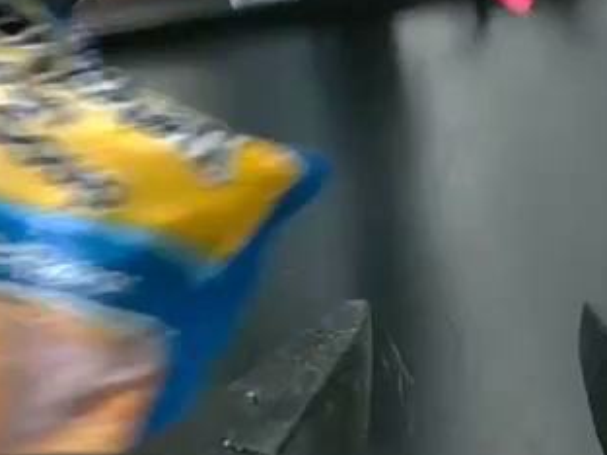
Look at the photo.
- camera-to-pixel column 413, row 362 distance: 22 cm
- farther from viewpoint pixel column 582, row 401 vs pixel column 285, row 397: pixel column 582, row 401
- pixel column 405, row 279 z distance from camera: 25 cm
- depth of pixel column 300, row 426: 7 cm
- distance pixel column 582, row 401 to pixel column 285, row 397: 16 cm
- range to pixel column 24, row 41: 15 cm
